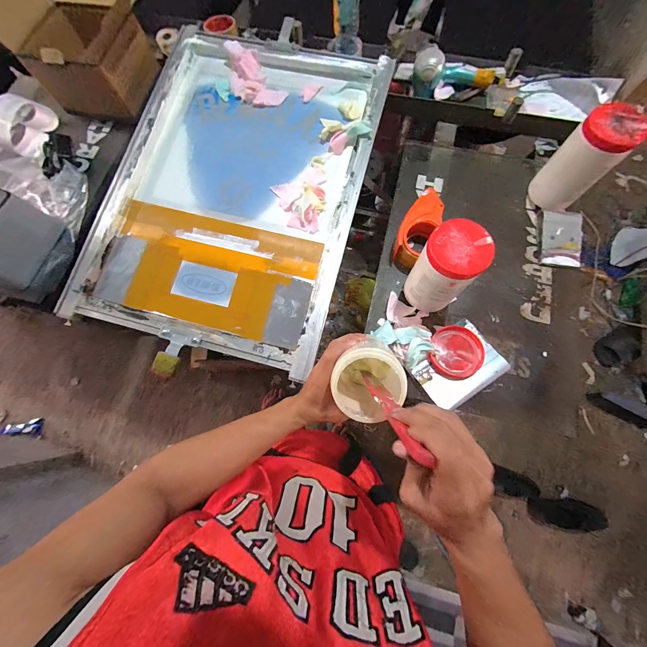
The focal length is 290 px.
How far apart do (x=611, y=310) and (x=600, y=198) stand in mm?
743

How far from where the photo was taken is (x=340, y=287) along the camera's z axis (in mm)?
1393

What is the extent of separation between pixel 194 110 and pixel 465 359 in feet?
2.672

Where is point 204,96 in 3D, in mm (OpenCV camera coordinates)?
(-281, -537, 676)

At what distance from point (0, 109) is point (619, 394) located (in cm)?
243.4

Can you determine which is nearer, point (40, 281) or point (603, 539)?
point (40, 281)

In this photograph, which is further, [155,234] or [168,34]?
[168,34]

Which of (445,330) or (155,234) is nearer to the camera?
(445,330)

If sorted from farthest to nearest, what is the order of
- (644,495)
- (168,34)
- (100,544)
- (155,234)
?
(644,495)
(168,34)
(155,234)
(100,544)

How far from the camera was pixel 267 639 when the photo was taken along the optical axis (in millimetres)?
201

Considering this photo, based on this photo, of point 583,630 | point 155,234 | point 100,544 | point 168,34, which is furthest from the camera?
point 583,630

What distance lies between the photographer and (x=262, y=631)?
20.5 cm

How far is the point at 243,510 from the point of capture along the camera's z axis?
322 millimetres

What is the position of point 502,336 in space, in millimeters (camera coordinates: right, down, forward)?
(353, 27, 563)

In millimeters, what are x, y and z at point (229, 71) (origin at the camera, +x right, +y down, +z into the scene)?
(-224, -602, 683)

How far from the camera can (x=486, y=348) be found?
0.532 m

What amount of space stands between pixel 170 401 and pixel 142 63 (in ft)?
4.151

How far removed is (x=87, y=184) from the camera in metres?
0.680

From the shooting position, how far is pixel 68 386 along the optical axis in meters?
1.455

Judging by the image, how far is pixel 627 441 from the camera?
4.258 feet

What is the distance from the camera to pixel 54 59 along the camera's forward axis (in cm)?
60.7

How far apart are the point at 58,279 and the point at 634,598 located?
2.206 m

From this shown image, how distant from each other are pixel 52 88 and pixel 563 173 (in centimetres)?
116.0
